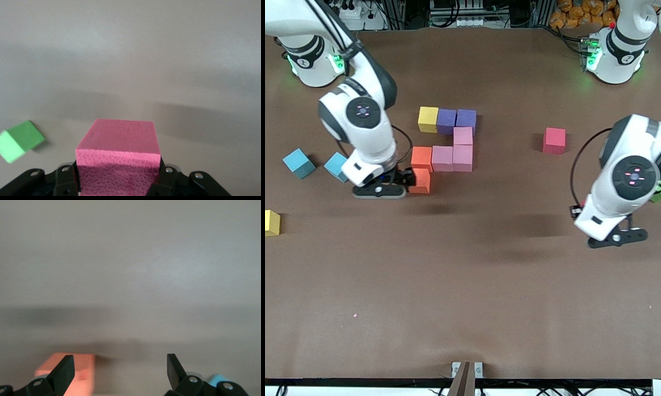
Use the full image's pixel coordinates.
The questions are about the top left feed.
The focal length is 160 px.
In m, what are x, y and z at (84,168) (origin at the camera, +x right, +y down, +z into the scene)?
(-0.035, 0.051, 0.116)

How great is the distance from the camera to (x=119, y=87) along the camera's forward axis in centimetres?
31.6

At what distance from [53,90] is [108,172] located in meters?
0.287

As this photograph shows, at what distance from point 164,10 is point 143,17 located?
0.036 metres

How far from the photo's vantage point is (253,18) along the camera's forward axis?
0.249 m

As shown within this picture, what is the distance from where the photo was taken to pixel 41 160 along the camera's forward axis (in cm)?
40.2

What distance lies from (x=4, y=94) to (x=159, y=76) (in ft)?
1.184

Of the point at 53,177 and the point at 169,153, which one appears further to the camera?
the point at 169,153

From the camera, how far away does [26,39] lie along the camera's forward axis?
0.325 m

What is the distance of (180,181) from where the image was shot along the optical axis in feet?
0.353

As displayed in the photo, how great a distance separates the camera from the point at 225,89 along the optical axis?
28.3 centimetres

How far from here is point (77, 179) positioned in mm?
118

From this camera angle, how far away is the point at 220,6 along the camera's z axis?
0.252 metres

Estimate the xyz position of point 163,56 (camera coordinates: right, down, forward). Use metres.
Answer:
(0.058, -0.078, 0.287)

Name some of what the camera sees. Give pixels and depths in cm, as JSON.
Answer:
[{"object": "pink cube", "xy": [119, 161], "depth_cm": 11.2}]

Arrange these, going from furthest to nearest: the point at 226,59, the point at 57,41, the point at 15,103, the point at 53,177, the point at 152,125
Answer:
the point at 15,103 > the point at 57,41 > the point at 226,59 > the point at 152,125 > the point at 53,177

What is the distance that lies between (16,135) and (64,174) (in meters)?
0.305

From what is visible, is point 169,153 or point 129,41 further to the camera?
point 169,153
